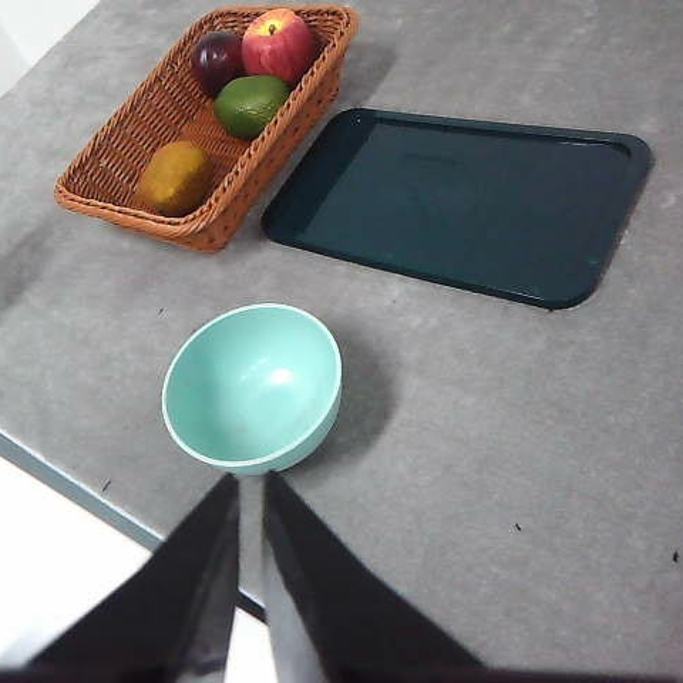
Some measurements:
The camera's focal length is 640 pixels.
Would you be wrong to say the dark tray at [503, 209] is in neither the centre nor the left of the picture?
No
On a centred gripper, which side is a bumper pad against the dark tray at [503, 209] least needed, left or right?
Left
